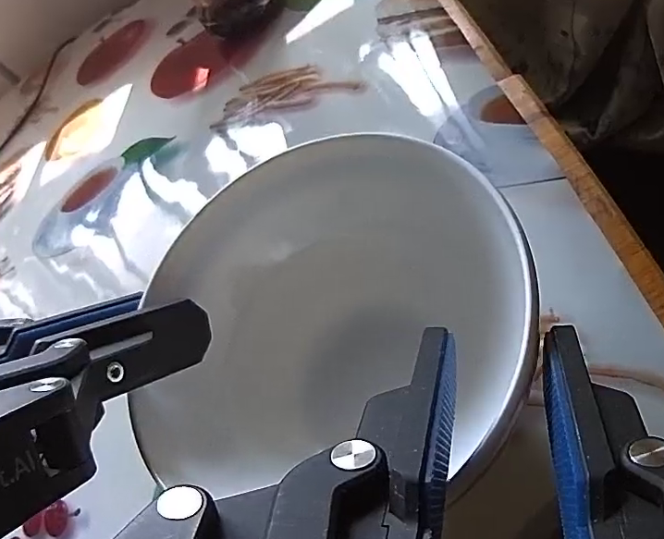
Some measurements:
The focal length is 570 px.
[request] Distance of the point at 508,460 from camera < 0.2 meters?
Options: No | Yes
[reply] Yes
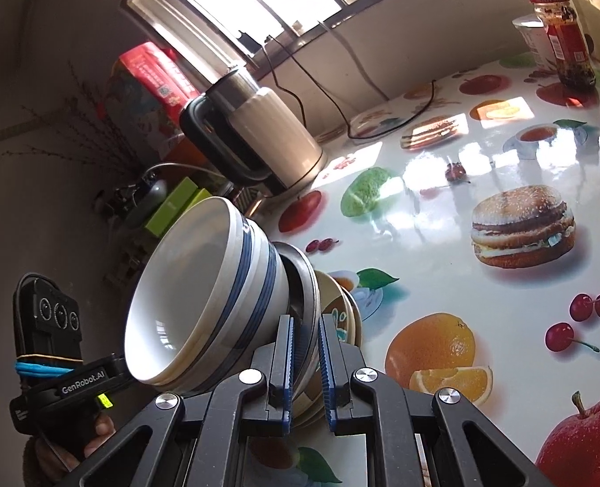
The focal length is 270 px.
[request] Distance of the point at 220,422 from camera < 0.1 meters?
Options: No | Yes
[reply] Yes
